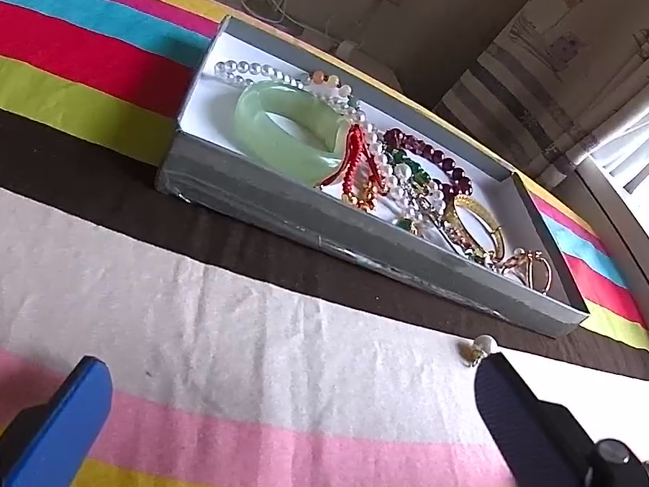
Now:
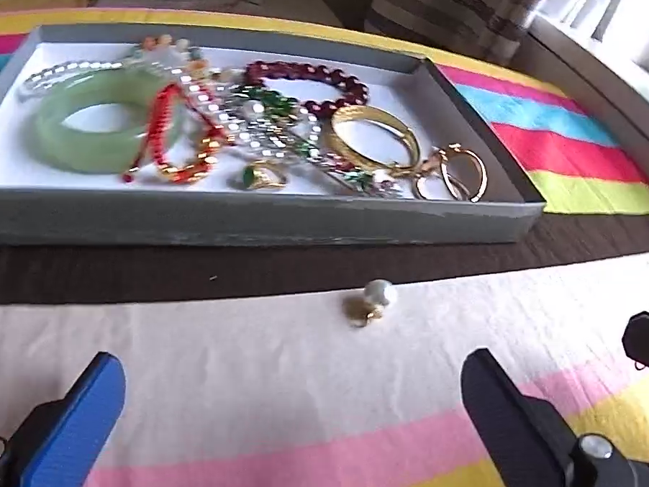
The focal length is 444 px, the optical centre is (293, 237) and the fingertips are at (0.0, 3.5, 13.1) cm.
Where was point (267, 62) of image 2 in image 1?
[403, 132]
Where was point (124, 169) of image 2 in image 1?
[312, 182]
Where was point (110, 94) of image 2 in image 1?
[292, 110]
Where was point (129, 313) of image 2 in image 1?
[319, 306]
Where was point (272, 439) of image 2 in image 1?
[417, 433]
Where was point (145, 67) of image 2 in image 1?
[325, 100]
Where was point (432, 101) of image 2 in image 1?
[511, 209]
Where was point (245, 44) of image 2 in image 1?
[390, 111]
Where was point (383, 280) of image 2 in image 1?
[490, 336]
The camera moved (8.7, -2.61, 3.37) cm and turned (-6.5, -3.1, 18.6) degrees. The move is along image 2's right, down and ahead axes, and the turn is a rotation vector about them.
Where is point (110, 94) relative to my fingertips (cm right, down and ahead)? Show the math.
Match in image 1: (292, 110)
Lens distortion: too large to triangulate
Depth by eye ~ 23.1 cm
Right of the camera ~ -10.5 cm
Down from the camera ~ -8.2 cm
Offset = (right, down, depth) - fingertips = (-10.5, -8.2, 23.1) - (0.0, 3.5, 13.1) = (-10.5, -11.7, 10.0) cm
Between the fingers? no
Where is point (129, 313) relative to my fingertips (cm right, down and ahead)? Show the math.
Match in image 1: (319, 306)
Lens distortion: small
Corrected for the turn = (319, 306) rotated by (6.5, 3.1, -18.6) degrees = (355, 241)
Parallax in x = 355 - 129 = 226 px
Pixels from centre = 355 - 293 = 62 px
Depth = (focal length * move right - pixels from centre * move ahead) / parallax = (444 * 8.7 - 62 * 3.37) / 226 = (3862.8 - 208.94) / 226 = 3653.86 / 226 = 16.2 cm
Right of the camera ~ -6.3 cm
Down from the camera ~ 3.0 cm
Offset = (right, down, depth) - fingertips = (-6.3, 3.0, 16.2) - (0.0, 3.5, 13.1) = (-6.3, -0.5, 3.1) cm
Between the fingers? no
